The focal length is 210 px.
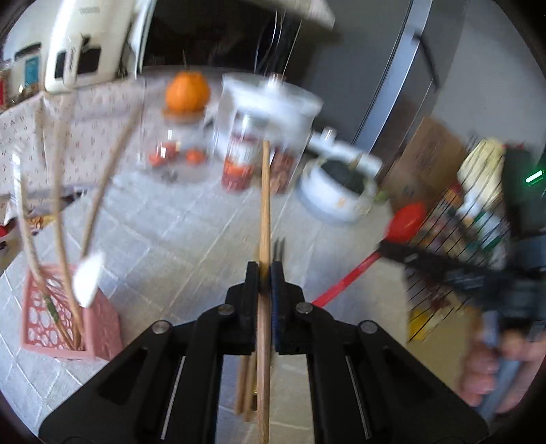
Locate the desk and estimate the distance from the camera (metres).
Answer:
(163,239), 0.277 metres

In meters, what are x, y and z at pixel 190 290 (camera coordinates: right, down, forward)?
(-0.090, 0.093, 0.238)

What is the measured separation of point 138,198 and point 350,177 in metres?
0.39

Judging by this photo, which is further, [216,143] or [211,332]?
[216,143]

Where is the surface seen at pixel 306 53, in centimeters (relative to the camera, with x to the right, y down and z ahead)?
(17.3, -66.0, 65.5)

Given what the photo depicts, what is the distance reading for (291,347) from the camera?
67 mm

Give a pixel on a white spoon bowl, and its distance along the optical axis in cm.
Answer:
(89, 278), 9.5 cm

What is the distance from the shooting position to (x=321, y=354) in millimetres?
55

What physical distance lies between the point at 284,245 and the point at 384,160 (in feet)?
3.07

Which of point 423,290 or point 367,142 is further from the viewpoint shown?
point 367,142

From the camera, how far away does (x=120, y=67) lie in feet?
1.18

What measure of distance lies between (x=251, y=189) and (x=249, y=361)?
0.31m

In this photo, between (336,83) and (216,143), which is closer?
(216,143)

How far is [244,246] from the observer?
31.3 centimetres

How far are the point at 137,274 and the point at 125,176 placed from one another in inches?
8.60

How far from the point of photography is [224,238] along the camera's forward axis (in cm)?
31.4

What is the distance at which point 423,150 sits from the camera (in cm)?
78.4

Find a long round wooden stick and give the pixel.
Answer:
[264,211]

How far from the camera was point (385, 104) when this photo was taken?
0.52 meters

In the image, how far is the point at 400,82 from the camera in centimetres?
45.4
